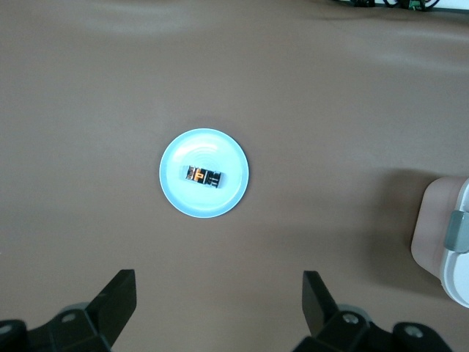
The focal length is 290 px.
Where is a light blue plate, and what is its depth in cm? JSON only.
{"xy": [206, 148], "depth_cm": 60.0}
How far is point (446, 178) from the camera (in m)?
0.549
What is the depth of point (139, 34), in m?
0.598
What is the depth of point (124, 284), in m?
0.137
